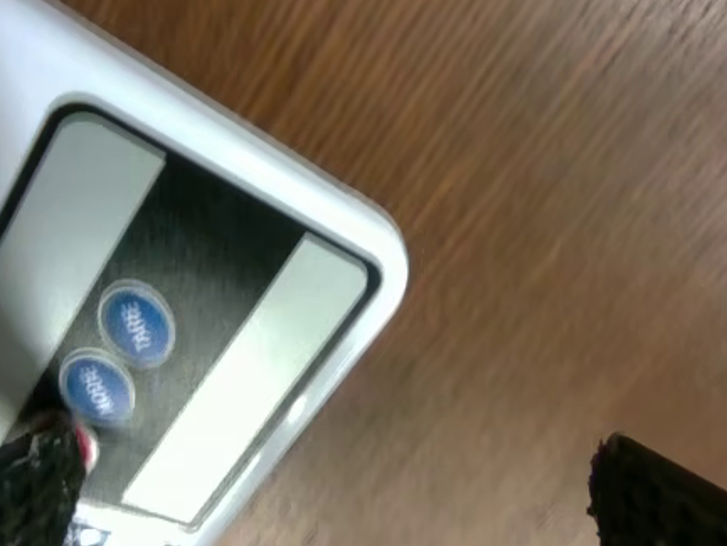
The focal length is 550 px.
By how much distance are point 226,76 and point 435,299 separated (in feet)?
0.20

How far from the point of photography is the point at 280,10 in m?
0.09

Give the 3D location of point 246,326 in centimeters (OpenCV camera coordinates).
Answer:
(-2.0, 0.9, 9.2)

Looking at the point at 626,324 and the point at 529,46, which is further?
the point at 626,324

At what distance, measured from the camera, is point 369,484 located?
0.13 meters

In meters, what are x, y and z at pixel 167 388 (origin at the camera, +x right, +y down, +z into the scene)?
(-0.034, 0.020, 0.094)

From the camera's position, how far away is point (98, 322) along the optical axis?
0.09 m

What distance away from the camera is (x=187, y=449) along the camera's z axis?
0.10 metres

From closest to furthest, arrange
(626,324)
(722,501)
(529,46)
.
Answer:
(722,501), (529,46), (626,324)

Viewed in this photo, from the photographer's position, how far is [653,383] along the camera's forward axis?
13.5 cm

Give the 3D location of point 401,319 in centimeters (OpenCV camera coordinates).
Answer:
(0.8, 1.0, 11.6)

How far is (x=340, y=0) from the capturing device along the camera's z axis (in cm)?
8.9

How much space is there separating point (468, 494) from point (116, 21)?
13.0cm

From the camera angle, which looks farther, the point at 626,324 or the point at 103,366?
the point at 626,324

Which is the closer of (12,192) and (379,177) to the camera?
(12,192)

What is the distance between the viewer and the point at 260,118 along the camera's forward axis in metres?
0.10

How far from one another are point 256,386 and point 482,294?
51mm

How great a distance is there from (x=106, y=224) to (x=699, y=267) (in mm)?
120

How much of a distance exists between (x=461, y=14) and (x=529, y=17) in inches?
0.48

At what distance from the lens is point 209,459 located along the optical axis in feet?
0.34

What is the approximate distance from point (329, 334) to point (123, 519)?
5.6 cm

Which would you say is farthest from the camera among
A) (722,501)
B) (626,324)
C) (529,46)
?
(626,324)

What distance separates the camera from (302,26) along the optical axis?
90mm
